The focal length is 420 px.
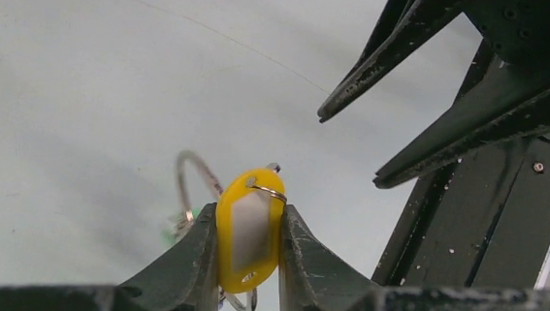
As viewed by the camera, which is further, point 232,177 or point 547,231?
point 547,231

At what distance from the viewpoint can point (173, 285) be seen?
0.248 ft

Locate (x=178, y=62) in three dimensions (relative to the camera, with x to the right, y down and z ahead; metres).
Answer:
(-0.094, -0.090, 0.401)

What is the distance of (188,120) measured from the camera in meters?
0.391

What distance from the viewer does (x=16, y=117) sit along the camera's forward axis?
36.6cm

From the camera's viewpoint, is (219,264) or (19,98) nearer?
(219,264)

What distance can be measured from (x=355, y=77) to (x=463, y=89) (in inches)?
13.66

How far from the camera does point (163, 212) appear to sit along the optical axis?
37.2cm

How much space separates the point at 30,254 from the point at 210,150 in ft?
0.587

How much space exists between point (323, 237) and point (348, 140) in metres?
0.098

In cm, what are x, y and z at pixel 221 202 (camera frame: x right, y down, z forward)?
(-1.5, 1.3, 11.5)

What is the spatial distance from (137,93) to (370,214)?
0.818 ft

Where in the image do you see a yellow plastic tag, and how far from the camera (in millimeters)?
(250, 227), 120 millimeters

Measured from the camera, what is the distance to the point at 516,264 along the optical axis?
0.410 meters

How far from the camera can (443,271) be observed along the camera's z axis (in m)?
0.399

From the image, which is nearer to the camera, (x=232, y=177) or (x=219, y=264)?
(x=219, y=264)

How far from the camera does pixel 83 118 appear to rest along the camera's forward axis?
0.376 meters

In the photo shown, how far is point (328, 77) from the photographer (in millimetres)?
423
